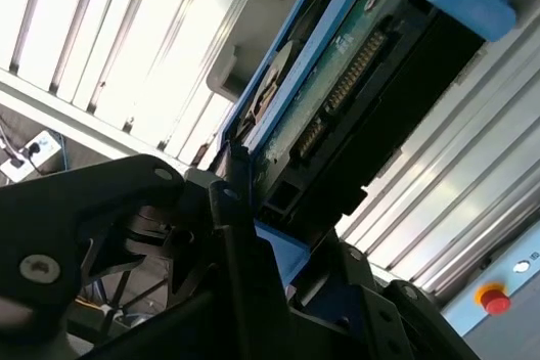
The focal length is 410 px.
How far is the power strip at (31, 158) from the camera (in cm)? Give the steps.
Real span ≈ 7.6 cm
Opposite edges: (23, 147), (38, 166)
Apparent span = √((38 − 23)² + (166 − 147)²) = 24 px
Depth = focal length × real span ÷ apparent span = 410 × 7.6 ÷ 24 = 129.8 cm
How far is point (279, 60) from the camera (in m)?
0.185
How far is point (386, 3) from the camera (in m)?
0.105
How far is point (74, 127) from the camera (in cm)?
42.4
